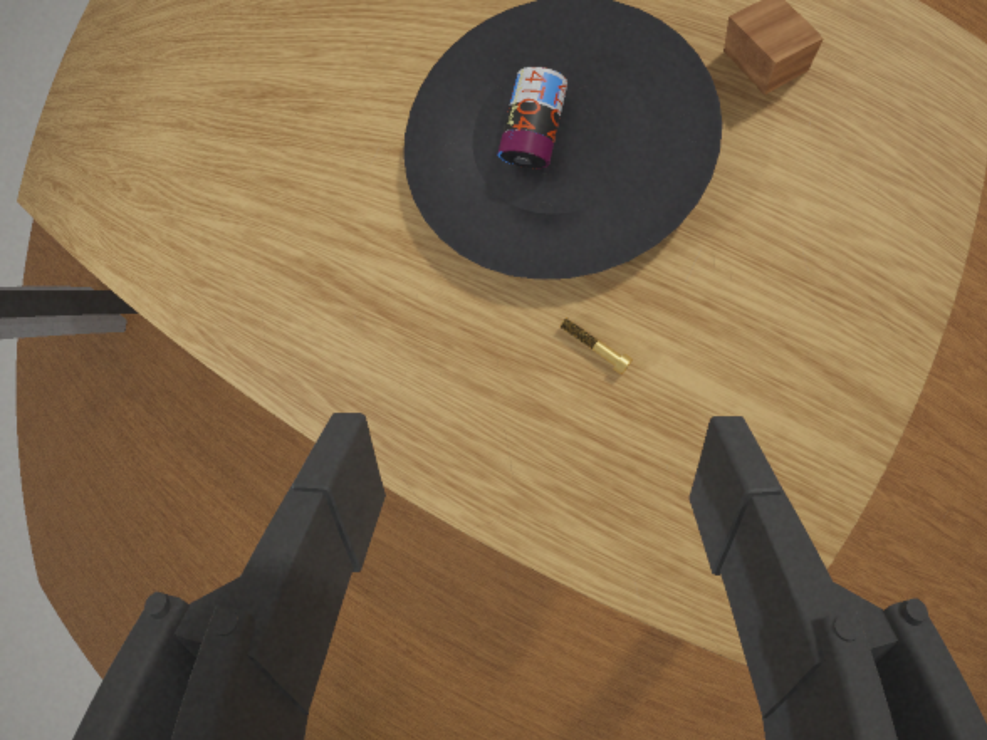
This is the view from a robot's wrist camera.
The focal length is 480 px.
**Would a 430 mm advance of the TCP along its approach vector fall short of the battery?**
no

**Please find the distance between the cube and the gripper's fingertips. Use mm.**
280

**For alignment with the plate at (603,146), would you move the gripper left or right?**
right

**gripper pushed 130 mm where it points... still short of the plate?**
yes

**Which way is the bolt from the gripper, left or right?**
right

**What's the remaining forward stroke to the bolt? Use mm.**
174

